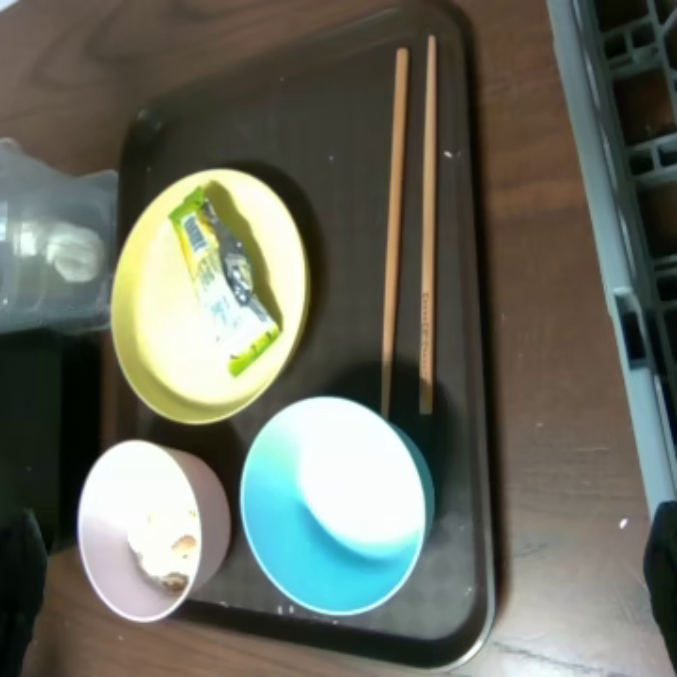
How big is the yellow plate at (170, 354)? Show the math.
Actual size ~ 18.3 cm
Edges: (209, 172), (209, 422)
Size in the image = 422 - 172 = 250 px
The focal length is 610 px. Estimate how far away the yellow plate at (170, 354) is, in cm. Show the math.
Depth = focal length * actual size / size in the image = 610 * 18.3 / 250 = 44.7 cm
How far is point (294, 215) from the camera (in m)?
0.43
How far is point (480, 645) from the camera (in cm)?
32.9
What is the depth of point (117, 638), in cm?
47.7
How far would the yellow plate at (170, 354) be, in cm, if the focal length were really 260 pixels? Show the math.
Depth = focal length * actual size / size in the image = 260 * 18.3 / 250 = 19.0 cm
